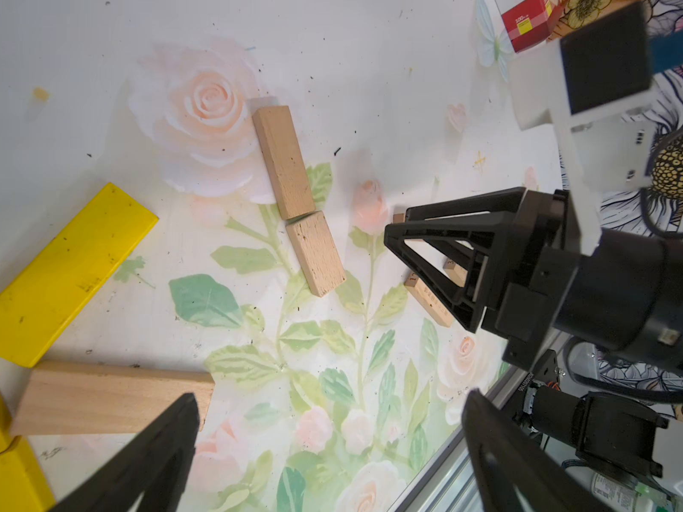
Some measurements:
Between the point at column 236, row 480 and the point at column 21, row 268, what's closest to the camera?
The point at column 21, row 268.
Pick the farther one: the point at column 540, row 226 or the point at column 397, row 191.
The point at column 397, row 191.
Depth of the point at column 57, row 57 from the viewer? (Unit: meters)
0.147 m.
